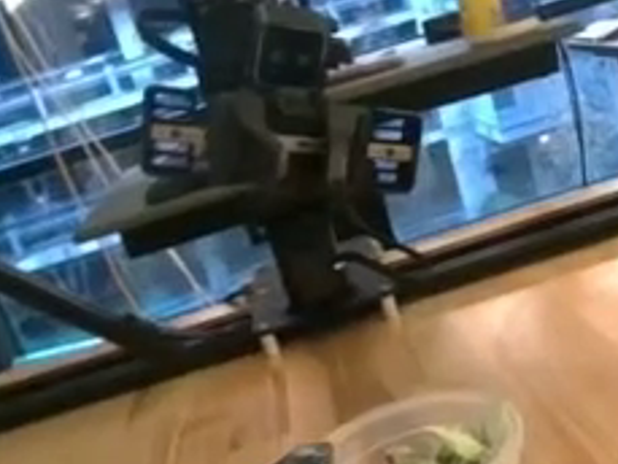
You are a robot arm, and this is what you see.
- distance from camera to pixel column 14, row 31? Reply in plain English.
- 3.57m, roughly.
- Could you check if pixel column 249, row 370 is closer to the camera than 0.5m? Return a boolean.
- false
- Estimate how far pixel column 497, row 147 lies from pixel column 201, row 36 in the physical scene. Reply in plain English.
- I get 2.64m.
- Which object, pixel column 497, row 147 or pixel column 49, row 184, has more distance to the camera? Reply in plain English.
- That's pixel column 49, row 184.
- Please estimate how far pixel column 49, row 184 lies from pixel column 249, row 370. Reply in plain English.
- It comes to 3.09m.
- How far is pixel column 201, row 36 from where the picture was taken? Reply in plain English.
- Maybe 0.63m.
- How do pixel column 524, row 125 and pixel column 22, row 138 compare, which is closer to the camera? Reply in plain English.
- The closer one is pixel column 524, row 125.
